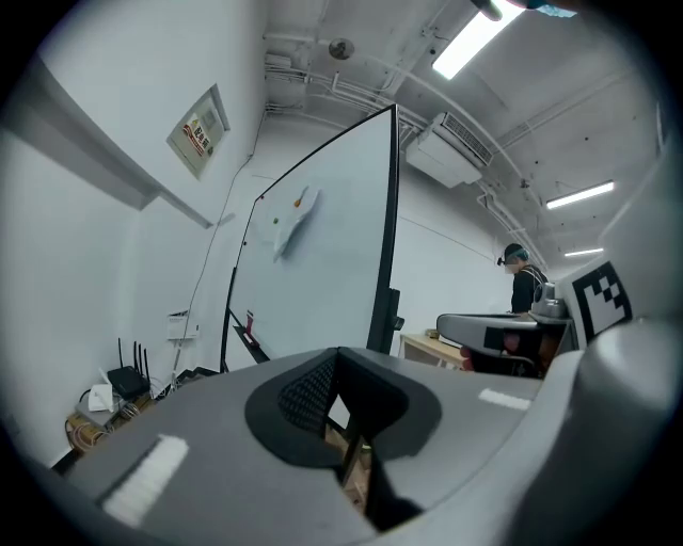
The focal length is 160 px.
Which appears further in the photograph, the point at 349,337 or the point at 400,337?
the point at 400,337

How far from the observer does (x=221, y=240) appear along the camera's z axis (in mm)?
1364

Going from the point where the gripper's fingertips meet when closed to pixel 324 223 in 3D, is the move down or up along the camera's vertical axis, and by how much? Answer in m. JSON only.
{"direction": "up", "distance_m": 0.189}

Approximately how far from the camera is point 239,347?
1331 mm

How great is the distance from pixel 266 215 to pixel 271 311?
59.6 centimetres

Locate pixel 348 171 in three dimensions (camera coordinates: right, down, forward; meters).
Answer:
(0.026, -0.297, 0.432)

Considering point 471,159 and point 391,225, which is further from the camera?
point 471,159

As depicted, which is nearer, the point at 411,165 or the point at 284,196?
the point at 284,196

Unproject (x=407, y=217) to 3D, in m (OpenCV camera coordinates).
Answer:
(0.901, -0.724, 1.998)

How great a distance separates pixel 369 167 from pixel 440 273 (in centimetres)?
222.2

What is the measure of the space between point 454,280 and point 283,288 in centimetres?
256.3

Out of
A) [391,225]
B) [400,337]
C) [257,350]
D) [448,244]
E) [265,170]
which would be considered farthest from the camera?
[448,244]

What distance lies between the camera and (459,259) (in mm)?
2246

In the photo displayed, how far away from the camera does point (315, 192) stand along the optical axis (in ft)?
1.687

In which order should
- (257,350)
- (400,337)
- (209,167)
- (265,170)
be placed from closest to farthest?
1. (257,350)
2. (209,167)
3. (265,170)
4. (400,337)

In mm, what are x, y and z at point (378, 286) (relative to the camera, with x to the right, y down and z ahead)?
(70, 27, 285)

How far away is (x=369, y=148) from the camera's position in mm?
394

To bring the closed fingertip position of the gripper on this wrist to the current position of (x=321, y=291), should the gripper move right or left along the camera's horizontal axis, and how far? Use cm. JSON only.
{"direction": "left", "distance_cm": 5.1}

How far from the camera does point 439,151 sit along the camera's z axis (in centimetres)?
157.3

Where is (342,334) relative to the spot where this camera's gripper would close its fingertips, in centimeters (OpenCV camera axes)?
(-0.3, 7.7, 20.8)

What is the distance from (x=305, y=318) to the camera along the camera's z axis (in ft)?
1.349

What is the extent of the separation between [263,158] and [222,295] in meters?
1.569

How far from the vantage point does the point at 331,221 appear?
0.426m

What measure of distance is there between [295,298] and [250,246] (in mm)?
712

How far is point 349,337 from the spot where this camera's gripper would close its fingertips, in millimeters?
208

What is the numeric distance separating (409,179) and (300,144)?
156.6cm

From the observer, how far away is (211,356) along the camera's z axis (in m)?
1.232
